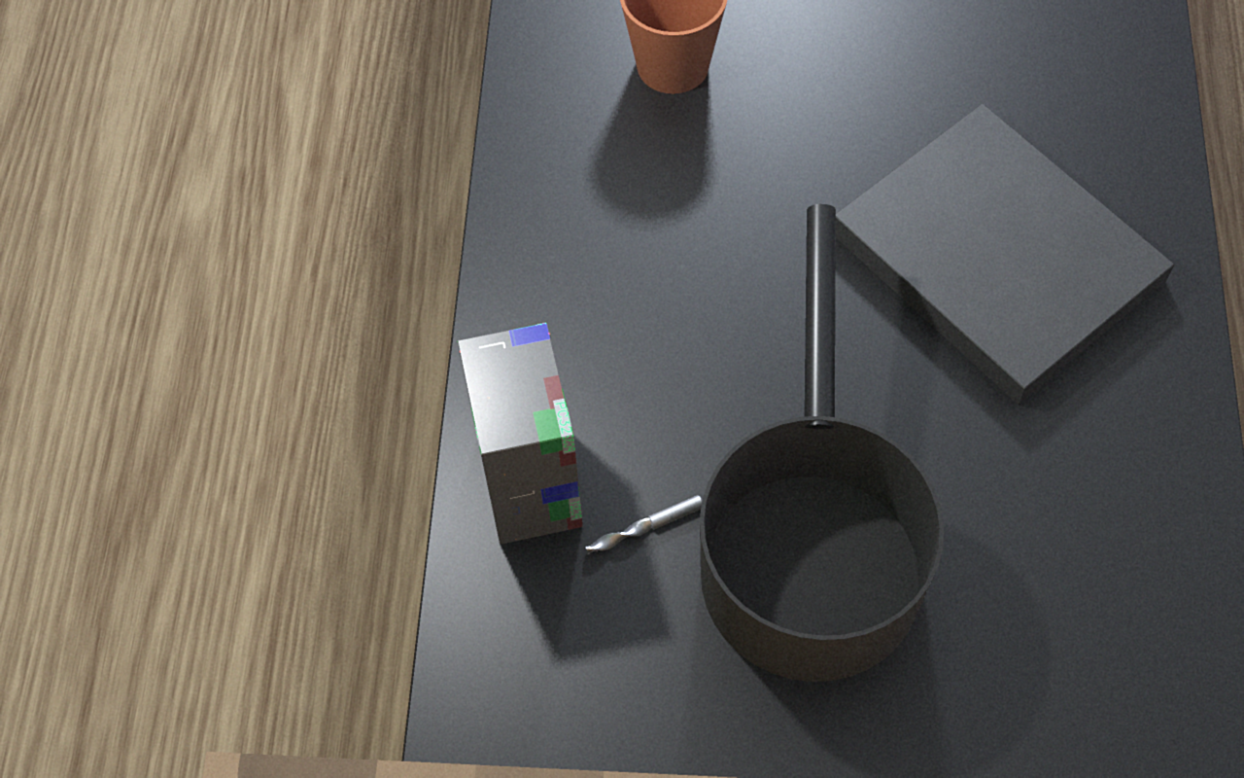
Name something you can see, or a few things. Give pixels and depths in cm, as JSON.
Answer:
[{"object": "pot", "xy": [817, 521], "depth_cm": 130.9}, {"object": "box", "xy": [523, 432], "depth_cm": 117.9}]

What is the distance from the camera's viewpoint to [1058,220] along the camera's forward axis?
140.4cm

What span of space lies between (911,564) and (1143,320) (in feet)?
0.96

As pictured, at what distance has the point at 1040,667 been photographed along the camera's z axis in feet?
4.12

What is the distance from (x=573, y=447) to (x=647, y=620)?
16.4 cm

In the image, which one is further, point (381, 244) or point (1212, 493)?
point (381, 244)

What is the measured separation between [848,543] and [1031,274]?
0.27 m

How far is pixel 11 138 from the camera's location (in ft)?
7.99

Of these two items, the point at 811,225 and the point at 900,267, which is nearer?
the point at 811,225

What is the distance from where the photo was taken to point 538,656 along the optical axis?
126.7 cm

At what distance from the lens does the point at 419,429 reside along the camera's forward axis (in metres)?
2.21

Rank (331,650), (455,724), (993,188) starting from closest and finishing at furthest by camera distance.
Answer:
(455,724) < (993,188) < (331,650)

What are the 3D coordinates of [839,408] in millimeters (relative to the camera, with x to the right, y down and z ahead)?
(170, 16, 1358)

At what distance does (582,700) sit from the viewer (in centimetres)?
125.0

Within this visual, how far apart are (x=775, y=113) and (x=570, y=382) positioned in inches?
12.36

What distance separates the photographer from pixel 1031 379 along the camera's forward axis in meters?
1.33

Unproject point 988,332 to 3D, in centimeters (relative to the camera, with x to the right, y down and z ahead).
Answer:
(28.7, -4.5, 135.6)

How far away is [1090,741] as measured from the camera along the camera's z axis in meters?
1.23
